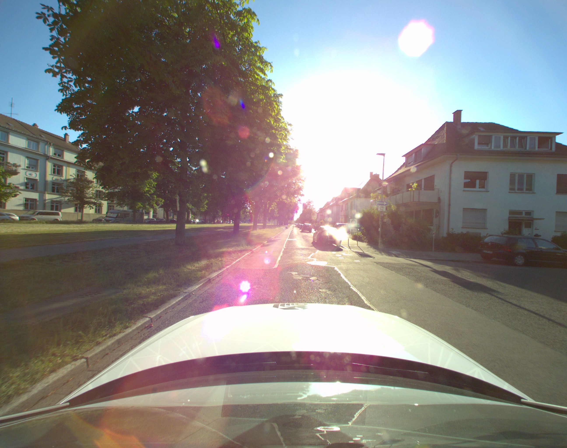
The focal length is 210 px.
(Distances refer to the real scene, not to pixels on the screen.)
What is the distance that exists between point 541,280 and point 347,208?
41.5 meters

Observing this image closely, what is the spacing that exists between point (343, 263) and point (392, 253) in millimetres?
6288

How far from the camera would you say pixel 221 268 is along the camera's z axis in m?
6.94

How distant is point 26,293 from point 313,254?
352 inches

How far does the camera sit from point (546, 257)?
10216 millimetres

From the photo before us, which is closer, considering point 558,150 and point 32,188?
point 558,150

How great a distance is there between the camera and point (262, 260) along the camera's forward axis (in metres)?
8.89

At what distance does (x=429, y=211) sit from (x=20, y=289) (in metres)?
22.1

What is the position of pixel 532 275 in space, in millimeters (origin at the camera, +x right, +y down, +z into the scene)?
(8551, 1810, 7387)

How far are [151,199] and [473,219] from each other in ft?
155

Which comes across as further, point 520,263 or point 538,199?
point 538,199

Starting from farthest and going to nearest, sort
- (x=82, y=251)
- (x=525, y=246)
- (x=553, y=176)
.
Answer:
1. (x=553, y=176)
2. (x=525, y=246)
3. (x=82, y=251)

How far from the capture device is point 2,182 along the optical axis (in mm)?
20523

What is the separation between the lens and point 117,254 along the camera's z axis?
7.38m

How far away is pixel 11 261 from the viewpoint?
5427 mm

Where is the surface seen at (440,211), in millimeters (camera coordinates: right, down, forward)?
(11791, -862, 16311)

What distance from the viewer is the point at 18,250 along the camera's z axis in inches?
274

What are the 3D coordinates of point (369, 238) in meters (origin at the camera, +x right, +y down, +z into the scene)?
(7.62, 1.43, 19.73)

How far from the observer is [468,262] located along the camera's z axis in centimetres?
1047

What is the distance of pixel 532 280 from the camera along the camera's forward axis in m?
6.74

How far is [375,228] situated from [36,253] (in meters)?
23.4

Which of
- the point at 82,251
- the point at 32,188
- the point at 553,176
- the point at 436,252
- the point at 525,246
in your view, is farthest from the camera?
the point at 32,188
